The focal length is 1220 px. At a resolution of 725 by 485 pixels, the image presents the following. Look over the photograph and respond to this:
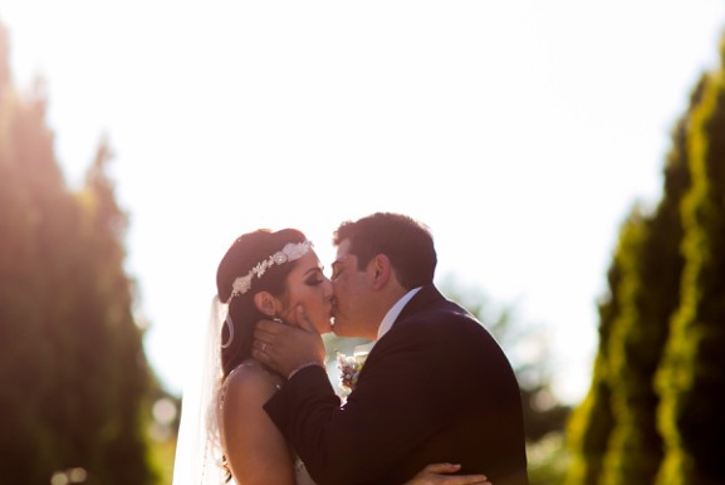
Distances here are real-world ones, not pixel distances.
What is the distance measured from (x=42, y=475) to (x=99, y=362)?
2615 millimetres

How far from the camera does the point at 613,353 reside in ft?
48.7

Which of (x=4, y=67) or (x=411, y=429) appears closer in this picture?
(x=411, y=429)

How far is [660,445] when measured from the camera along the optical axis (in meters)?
13.6

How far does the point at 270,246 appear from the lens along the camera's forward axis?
15.1 ft

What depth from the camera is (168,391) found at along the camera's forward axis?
103 ft

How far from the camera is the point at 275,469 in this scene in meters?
4.27

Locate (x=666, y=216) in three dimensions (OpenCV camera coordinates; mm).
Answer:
(3485, -295, 13962)

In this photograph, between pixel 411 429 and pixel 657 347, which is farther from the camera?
pixel 657 347

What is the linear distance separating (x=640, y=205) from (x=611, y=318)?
2.37 m

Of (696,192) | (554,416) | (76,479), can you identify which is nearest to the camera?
(76,479)

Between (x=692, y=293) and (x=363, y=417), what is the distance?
26.1 feet

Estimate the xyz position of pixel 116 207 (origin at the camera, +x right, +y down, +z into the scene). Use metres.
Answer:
(-3.44, -0.48, 17.12)

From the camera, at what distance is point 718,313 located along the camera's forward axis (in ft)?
36.3

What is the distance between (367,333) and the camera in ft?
15.2

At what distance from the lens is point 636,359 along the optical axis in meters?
13.9

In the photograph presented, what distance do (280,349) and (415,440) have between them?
0.60 m

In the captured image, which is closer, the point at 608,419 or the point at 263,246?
the point at 263,246

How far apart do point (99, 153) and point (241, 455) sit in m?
13.4

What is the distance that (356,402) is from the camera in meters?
4.04

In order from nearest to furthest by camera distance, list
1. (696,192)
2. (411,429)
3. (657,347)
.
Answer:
1. (411,429)
2. (696,192)
3. (657,347)

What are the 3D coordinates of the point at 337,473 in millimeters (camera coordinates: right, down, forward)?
(-82, 755, 4027)

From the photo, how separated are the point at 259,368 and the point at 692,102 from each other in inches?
412
